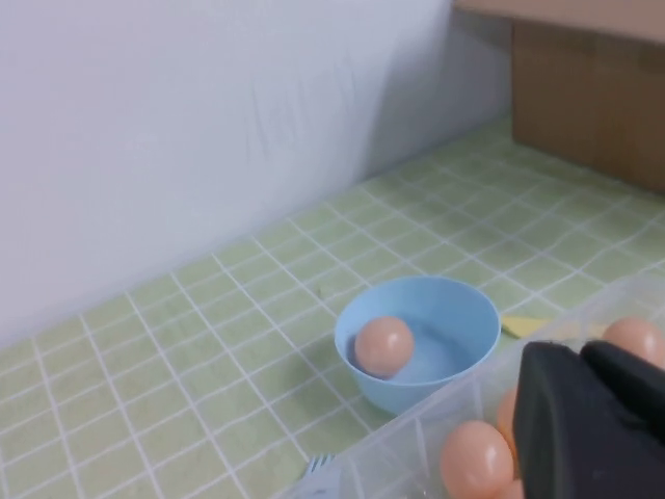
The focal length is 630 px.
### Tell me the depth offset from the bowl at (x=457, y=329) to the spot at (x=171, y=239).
From the viewpoint, the spot at (x=171, y=239) is farther than the bowl at (x=457, y=329) by approximately 7 inches.

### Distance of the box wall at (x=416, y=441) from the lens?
The camera is separated from the box wall at (x=416, y=441) by 15 inches.

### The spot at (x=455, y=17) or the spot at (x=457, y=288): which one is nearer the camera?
Of the spot at (x=455, y=17) and the spot at (x=457, y=288), nearest the camera position is the spot at (x=457, y=288).

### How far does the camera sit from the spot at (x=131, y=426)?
The distance from the camera to the spot at (x=131, y=426) is 20 inches.

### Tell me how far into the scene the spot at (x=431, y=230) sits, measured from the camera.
The spot at (x=431, y=230) appears at a camera distance of 26 inches.

